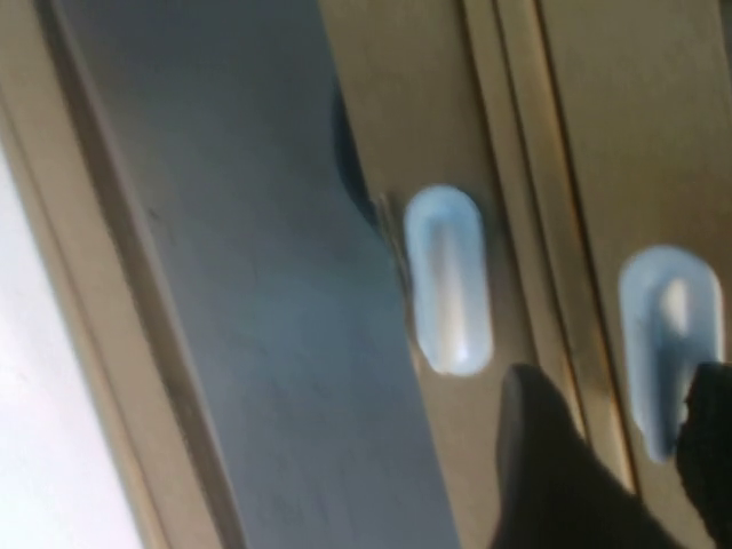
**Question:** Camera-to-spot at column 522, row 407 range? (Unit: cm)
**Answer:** 9.4 centimeters

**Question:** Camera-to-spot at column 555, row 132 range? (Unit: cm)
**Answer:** 12.1 centimeters

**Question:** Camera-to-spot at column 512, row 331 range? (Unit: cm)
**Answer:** 13.8 centimeters

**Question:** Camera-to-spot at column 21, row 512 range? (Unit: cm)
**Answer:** 18.9 centimeters

